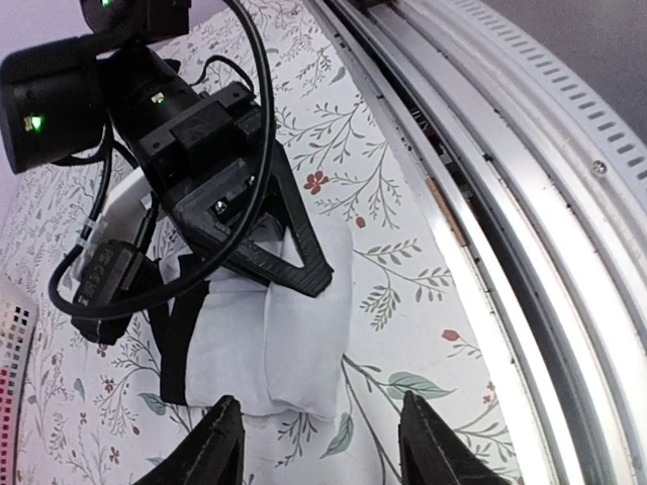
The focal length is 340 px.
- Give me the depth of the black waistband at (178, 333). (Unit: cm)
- 21.1 centimeters
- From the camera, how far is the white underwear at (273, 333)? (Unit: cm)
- 16.2 centimeters
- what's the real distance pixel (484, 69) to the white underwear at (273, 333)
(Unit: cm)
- 24.9 centimeters
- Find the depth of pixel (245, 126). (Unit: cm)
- 15.8 centimeters
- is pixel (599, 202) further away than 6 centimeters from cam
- yes
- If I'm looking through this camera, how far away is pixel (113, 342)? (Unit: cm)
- 15.9 centimeters
